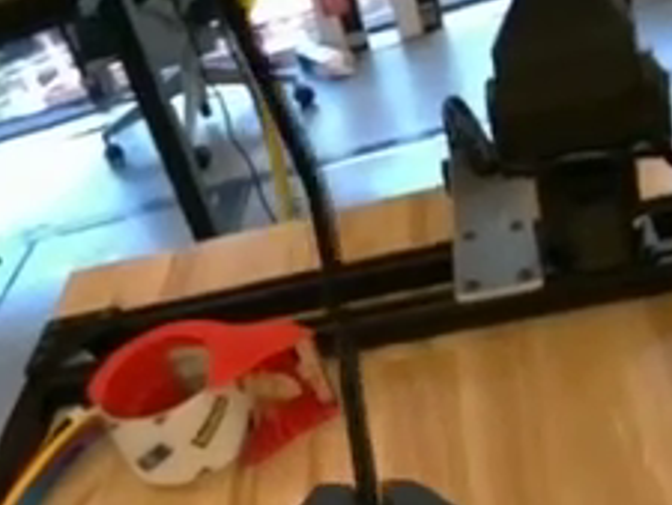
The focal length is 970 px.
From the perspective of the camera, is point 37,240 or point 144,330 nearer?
point 144,330

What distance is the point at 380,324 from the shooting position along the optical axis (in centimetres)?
59.2

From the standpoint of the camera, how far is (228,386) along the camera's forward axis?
0.527 meters

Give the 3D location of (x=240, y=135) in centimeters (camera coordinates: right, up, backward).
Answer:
(-29.1, 33.8, -290.7)

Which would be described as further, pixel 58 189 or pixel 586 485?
pixel 58 189

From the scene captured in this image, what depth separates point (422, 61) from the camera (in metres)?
3.083

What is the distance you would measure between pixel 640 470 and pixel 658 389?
5.6 cm

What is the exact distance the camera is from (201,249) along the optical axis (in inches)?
29.87

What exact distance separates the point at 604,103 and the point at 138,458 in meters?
0.310

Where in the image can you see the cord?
(350,386)

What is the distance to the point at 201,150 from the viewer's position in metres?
2.658

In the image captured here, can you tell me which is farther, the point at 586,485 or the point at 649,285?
the point at 649,285

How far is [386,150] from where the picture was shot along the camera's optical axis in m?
2.640

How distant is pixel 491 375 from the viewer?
547 millimetres

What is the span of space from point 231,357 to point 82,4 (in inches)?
54.10

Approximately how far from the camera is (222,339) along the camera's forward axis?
0.546 meters

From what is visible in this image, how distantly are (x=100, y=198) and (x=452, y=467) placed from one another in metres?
2.652

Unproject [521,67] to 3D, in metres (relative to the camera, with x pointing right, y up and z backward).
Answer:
(0.091, 0.091, -0.508)
